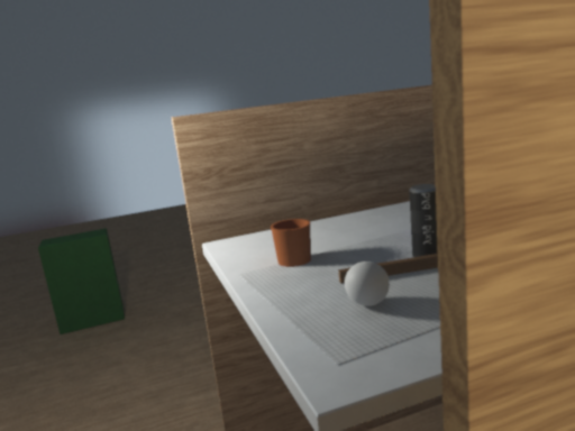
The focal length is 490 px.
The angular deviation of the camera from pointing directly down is 75 deg.
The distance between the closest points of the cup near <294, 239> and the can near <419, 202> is 188 millimeters.
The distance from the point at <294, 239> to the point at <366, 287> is 241 millimeters.
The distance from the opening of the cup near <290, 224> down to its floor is 69 millimeters.
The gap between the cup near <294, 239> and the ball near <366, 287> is 180 millimeters.
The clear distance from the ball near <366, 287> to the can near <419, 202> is 158 millimeters.
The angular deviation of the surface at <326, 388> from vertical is 90 deg.
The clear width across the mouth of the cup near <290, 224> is 69 millimeters.
